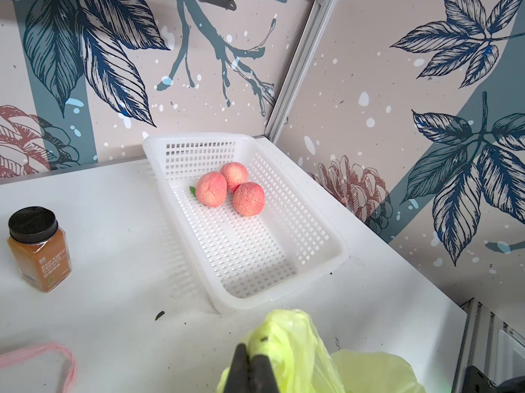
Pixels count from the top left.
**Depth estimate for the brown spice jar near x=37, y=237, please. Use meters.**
0.280 m.

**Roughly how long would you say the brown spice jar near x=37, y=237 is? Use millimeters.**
105 mm.

